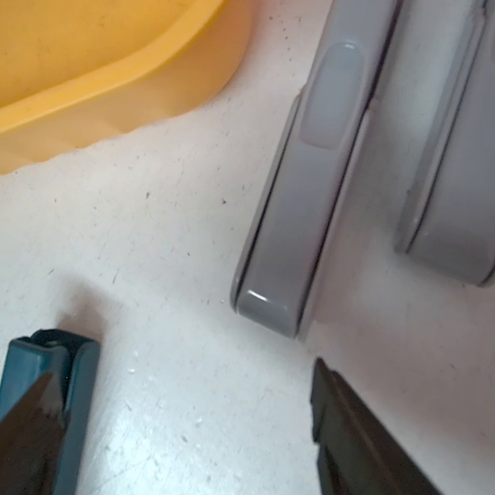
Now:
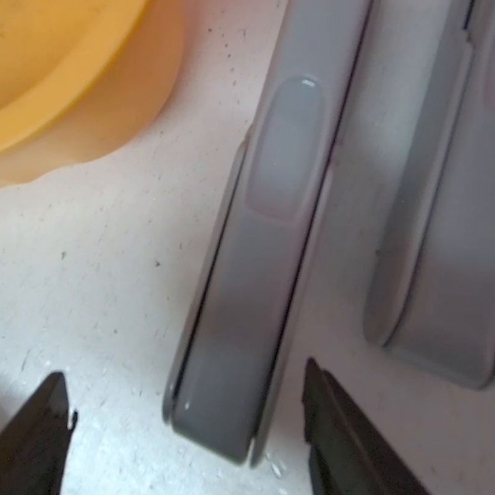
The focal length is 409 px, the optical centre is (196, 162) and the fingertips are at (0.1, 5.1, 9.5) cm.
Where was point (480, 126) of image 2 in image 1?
[488, 77]
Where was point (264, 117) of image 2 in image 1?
[315, 75]
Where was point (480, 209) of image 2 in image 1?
[486, 142]
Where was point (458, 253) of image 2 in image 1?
[467, 176]
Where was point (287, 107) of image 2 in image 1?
[333, 64]
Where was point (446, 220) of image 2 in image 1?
[457, 152]
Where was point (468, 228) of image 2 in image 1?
[475, 157]
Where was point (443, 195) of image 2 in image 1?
[457, 131]
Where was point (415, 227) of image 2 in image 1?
[433, 158]
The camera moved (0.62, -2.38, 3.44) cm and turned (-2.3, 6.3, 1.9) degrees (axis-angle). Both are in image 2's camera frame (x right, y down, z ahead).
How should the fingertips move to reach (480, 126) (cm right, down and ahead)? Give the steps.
In image 1: (488, 77)
Lens distortion: small
Without the rotation = (488, 77) rotated by (2.3, -6.3, -1.9) degrees = (424, 58)
Shift in y = 58 - 126 = -68 px
Pixels from centre = 58 - 162 = -104 px
Depth = (focal length × move down - pixels from centre × move ahead) / shift = (409 × (-2.38) - (-104) × 3.44) / (-68) = (-973.42 - (-357.76)) / (-68) = -615.66 / (-68) = 9.1 cm
Right of the camera = (x - centre x) × depth / focal length = (480 - 196) × 9.1 / 409 = 6.3 cm
Down from the camera = (y - centre y) × depth / focal length = (126 - 162) × 9.1 / 409 = -0.8 cm
Offset = (right, down, depth) - fingertips = (6.3, -0.8, 9.1) - (0.1, 5.1, 9.5) = (6.2, -5.9, -0.4) cm
If I closed now, would that point be between the fingertips? no
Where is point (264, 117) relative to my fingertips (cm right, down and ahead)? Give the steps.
In image 1: (315, 75)
Lens distortion: small
Without the rotation = (315, 75) rotated by (2.3, -6.3, -1.9) degrees = (265, 57)
Shift in y = 57 - 117 = -60 px
Pixels from centre = 57 - 162 = -105 px
Depth = (focal length × move down - pixels from centre × move ahead) / shift = (409 × (-2.38) - (-105) × 3.44) / (-60) = (-973.42 - (-361.2)) / (-60) = -612.22 / (-60) = 10.2 cm
Right of the camera = (x - centre x) × depth / focal length = (264 - 196) × 10.2 / 409 = 1.7 cm
Down from the camera = (y - centre y) × depth / focal length = (117 - 162) × 10.2 / 409 = -1.1 cm
Offset = (right, down, depth) - fingertips = (1.7, -1.1, 10.2) - (0.1, 5.1, 9.5) = (1.6, -6.2, 0.7) cm
If I closed now, would that point be between the fingertips? no
